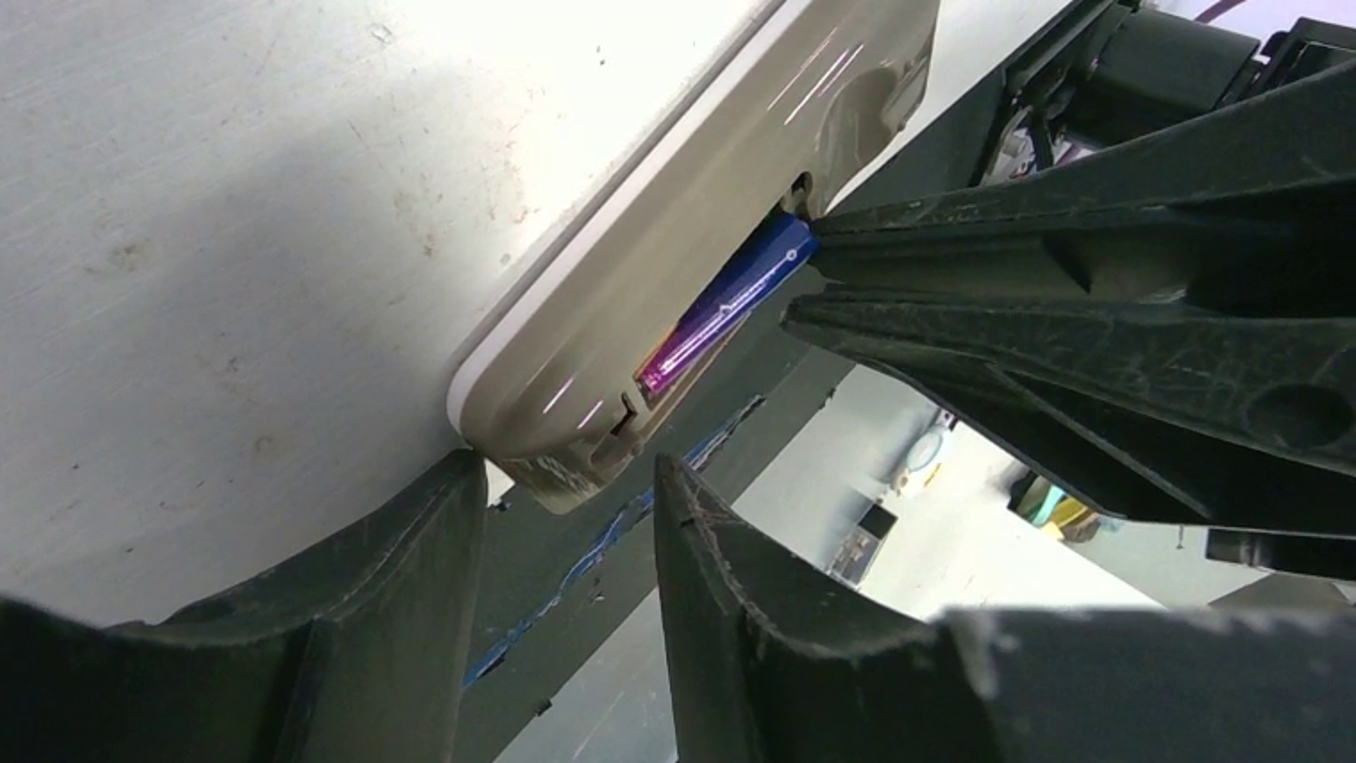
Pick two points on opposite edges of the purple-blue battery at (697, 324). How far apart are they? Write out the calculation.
Physical size ≈ 4.4 cm
Edge pixels: (639, 380), (804, 223)
Size in the image = √((804 - 639)² + (380 - 223)²) = 228 px
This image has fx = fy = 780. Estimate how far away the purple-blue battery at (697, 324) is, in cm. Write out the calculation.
Distance from the camera = focal length × physical size / size in the image = 780 × 4.4 / 228 = 15.1 cm
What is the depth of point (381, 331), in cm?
11.5
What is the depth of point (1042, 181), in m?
0.125
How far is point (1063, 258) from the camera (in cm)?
13.1
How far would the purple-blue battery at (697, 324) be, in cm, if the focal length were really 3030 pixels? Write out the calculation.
Distance from the camera = focal length × physical size / size in the image = 3030 × 4.4 / 228 = 58.5 cm
